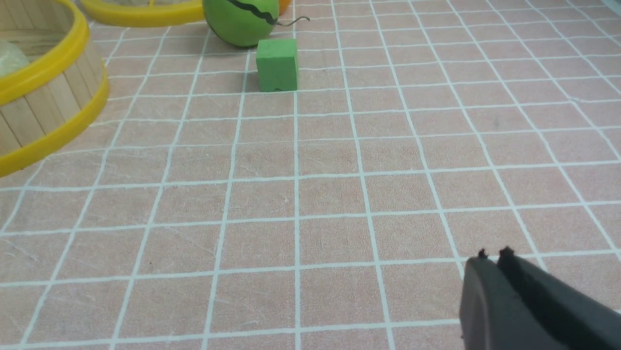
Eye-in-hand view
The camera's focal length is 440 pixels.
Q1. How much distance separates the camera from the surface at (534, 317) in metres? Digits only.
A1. 0.086

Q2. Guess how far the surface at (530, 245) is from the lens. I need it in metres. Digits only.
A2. 0.272

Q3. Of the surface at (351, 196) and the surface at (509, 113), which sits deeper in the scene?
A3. surface at (509, 113)

